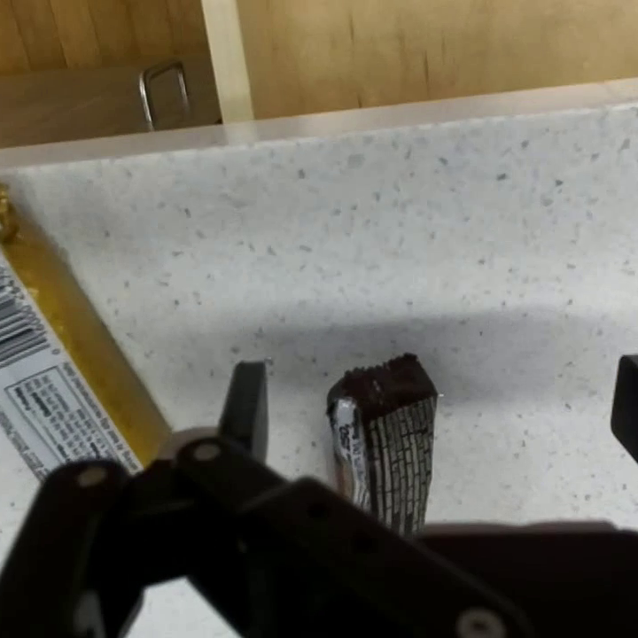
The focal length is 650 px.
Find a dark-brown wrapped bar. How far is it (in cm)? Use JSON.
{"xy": [402, 442], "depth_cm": 20.4}
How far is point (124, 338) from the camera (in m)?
0.220
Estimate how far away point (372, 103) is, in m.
0.328
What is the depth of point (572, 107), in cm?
18.0
